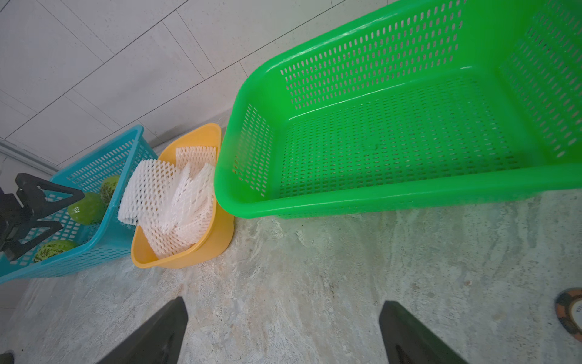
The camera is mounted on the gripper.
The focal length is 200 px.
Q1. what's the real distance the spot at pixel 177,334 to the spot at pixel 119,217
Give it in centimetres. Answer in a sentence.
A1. The segment joining the spot at pixel 177,334 and the spot at pixel 119,217 has a length of 29.5 centimeters.

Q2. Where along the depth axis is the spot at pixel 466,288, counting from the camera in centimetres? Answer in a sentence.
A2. The range from the camera to the spot at pixel 466,288 is 19.4 centimeters.

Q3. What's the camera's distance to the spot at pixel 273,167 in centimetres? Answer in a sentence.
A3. The distance from the camera to the spot at pixel 273,167 is 35.3 centimeters.

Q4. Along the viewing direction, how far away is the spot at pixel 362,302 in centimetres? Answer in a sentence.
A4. The camera sees the spot at pixel 362,302 at a depth of 22.3 centimeters.

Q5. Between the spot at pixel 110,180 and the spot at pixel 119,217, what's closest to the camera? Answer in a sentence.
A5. Comparing how far the spot at pixel 110,180 and the spot at pixel 119,217 are from the camera, the nearer is the spot at pixel 119,217.

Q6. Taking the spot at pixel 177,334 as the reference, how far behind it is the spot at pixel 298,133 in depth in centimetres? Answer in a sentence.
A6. The front-to-back separation from the spot at pixel 177,334 back to the spot at pixel 298,133 is 28.7 centimeters.

